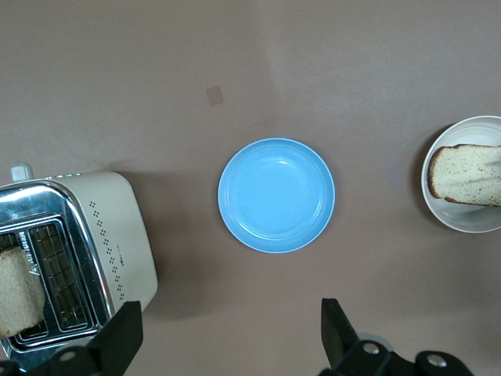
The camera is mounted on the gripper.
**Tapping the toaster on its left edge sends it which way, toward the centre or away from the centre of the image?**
toward the centre

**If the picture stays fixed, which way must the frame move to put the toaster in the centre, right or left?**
left

